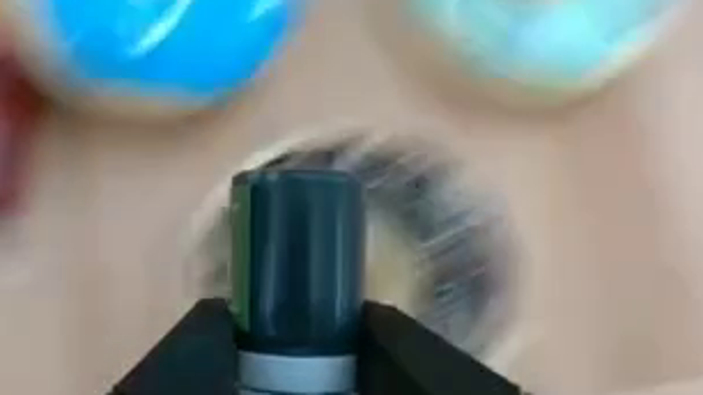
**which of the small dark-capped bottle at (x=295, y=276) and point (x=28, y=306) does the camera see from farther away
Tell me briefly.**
Point (x=28, y=306) lies farther out.

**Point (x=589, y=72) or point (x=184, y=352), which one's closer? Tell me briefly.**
Point (x=184, y=352) is in front.

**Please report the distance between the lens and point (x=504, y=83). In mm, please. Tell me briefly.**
Approximately 243 millimeters.

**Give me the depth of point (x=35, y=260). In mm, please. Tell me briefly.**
180 millimeters.

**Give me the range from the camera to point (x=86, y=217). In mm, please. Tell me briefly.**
Around 187 millimeters.

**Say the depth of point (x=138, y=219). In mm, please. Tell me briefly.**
Somewhere near 192 millimeters.

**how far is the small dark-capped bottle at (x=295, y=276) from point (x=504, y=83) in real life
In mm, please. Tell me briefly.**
Just about 167 millimeters.

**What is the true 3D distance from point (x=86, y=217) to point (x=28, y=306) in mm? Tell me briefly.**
It's about 27 millimeters.

